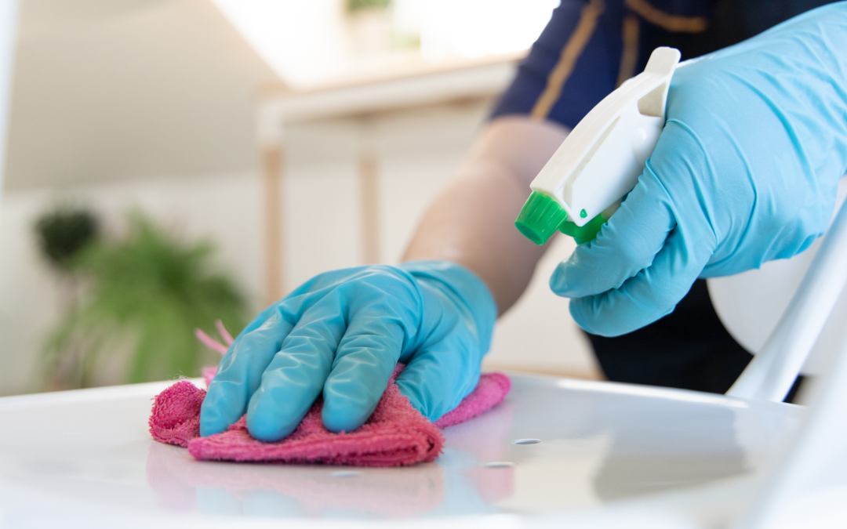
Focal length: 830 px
So how far away from us is the green nozzle at (540, 218) in this picture? Use millimetres.
420 millimeters
Ignore everything else; how wide is the blurred green plant at (141, 309)? Use millimetres.
544 millimeters
Any idea how wide the green nozzle at (540, 218) is? Use millimetres.
24 millimeters
For the blue rubber glove at (355, 349) and the blurred green plant at (141, 309), which is farther from the camera?
the blurred green plant
For a 40 millimeters opening, is the blue rubber glove at (355, 349) narrow enough? Reply YES or NO.
NO
